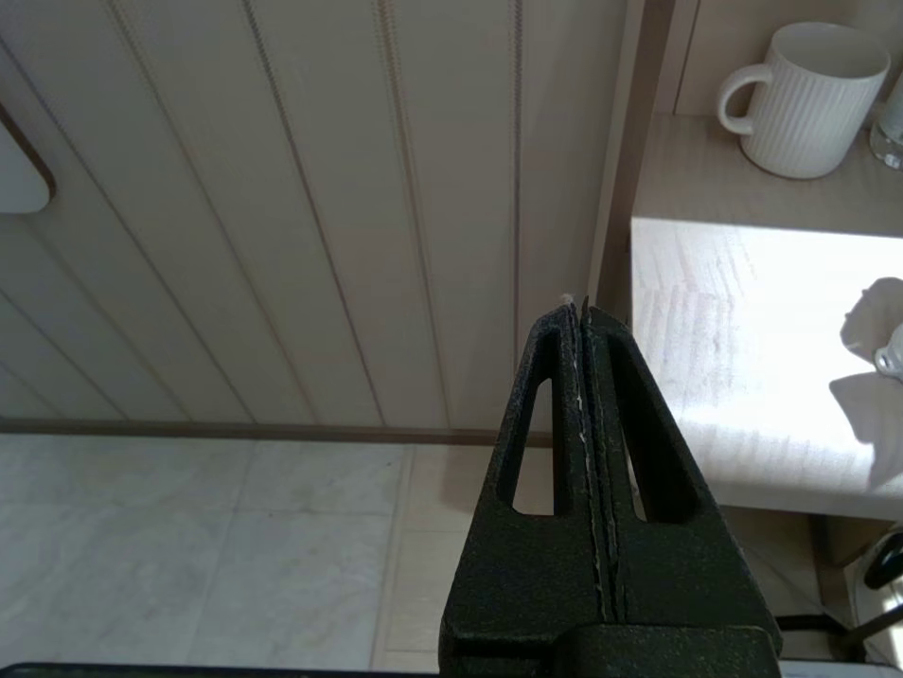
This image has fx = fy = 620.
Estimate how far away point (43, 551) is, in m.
1.085
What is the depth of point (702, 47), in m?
0.541
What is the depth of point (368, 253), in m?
0.751
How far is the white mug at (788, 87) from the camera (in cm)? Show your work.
Actual size ≈ 10.5 cm
Opposite edges: (748, 66), (860, 126)
Size in the image = √((860 - 748)² + (126 - 66)²) = 127 px
Distance from the camera = focal length × actual size / size in the image = 620 × 10.5 / 127 = 51.3 cm
